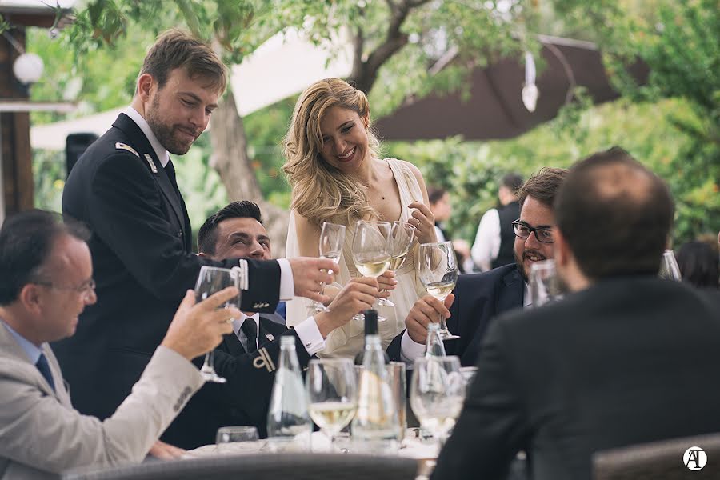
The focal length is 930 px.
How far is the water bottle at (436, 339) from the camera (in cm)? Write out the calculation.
Endpoints: (435, 322), (435, 356)
Physical size ≈ 10.6 cm
Size in the image = 356 - 322 = 34 px
Depth = focal length * physical size / size in the image = 930 * 10.6 / 34 = 289.9 cm
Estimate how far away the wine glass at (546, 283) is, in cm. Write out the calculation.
Endpoints: (546, 260), (546, 303)
Physical size ≈ 11.3 cm
Size in the image = 303 - 260 = 43 px
Depth = focal length * physical size / size in the image = 930 * 11.3 / 43 = 244.4 cm
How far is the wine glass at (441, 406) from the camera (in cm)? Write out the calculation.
Endpoints: (440, 356), (440, 445)
Physical size ≈ 23.1 cm
Size in the image = 445 - 356 = 89 px
Depth = focal length * physical size / size in the image = 930 * 23.1 / 89 = 241.4 cm
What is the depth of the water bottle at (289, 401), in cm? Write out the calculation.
Endpoints: (289, 336), (289, 451)
Physical size ≈ 29.5 cm
Size in the image = 451 - 336 = 115 px
Depth = focal length * physical size / size in the image = 930 * 29.5 / 115 = 238.6 cm
